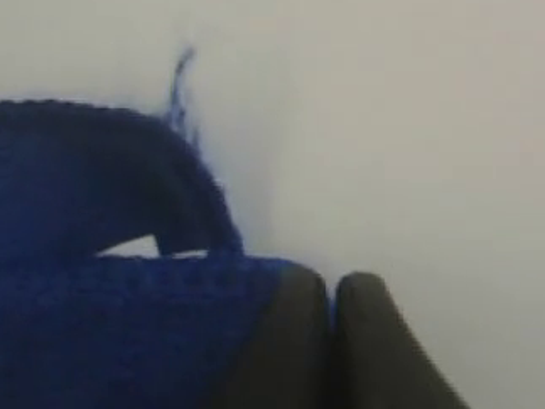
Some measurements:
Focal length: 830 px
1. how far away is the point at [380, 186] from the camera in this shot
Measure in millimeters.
I'd estimate 129 millimeters.
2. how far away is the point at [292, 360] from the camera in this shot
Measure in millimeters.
I'd estimate 92 millimeters.
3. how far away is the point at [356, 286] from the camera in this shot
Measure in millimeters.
I'd estimate 112 millimeters.
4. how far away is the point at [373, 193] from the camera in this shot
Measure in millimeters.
I'd estimate 129 millimeters.
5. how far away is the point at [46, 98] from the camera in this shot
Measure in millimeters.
I'd estimate 148 millimeters.
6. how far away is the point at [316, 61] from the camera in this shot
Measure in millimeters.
I'd estimate 134 millimeters.
